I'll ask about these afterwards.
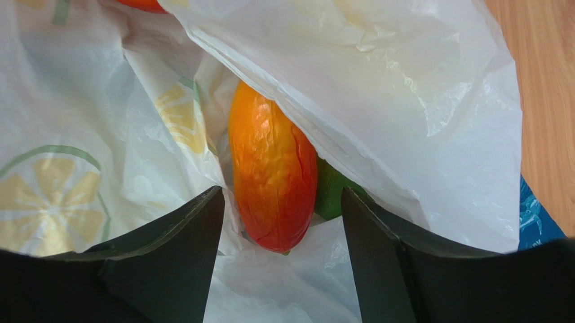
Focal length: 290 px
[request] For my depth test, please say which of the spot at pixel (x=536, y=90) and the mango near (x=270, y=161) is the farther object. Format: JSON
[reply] {"value": "spot at pixel (x=536, y=90)"}
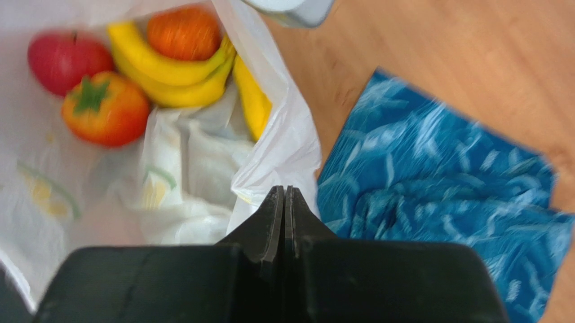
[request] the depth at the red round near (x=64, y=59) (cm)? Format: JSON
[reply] {"value_cm": 29.7}
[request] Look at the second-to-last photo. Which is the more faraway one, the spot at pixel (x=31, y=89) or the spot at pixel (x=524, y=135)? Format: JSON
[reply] {"value": "spot at pixel (x=524, y=135)"}
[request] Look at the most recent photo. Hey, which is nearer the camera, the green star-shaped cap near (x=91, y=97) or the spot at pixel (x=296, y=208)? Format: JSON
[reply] {"value": "spot at pixel (x=296, y=208)"}
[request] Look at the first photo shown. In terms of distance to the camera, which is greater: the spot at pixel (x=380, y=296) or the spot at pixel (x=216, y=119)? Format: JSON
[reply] {"value": "spot at pixel (x=216, y=119)"}
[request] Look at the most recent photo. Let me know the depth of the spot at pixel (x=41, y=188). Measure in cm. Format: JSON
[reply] {"value_cm": 29.4}
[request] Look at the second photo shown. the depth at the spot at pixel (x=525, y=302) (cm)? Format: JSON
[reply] {"value_cm": 33.8}
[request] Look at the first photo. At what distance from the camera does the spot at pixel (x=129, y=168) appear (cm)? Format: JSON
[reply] {"value_cm": 16.2}
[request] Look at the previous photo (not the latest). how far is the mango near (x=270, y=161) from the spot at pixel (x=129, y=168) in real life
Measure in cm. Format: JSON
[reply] {"value_cm": 8.5}
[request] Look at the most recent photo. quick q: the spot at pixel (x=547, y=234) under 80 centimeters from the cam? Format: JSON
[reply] {"value": true}
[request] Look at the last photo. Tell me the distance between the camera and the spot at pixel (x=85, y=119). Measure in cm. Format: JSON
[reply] {"value_cm": 28.1}
